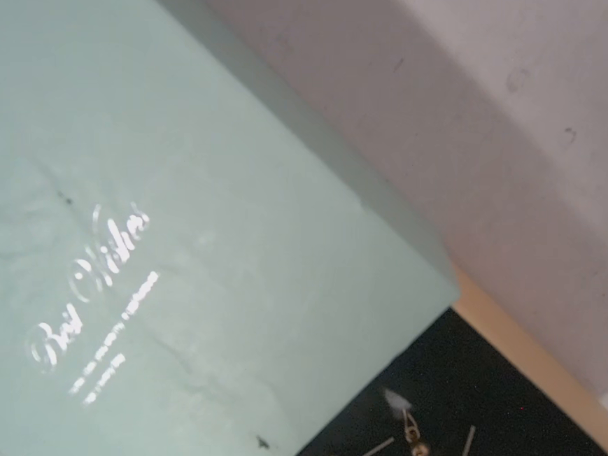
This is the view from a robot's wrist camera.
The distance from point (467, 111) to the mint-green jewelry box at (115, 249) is 7.8 centimetres.
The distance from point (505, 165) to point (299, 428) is 7.0 centimetres.
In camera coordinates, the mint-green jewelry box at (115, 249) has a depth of 8.4 centimetres.
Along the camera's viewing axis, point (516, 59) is 10.3 centimetres out.
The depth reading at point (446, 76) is 10.5 centimetres.
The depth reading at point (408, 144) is 10.9 centimetres.
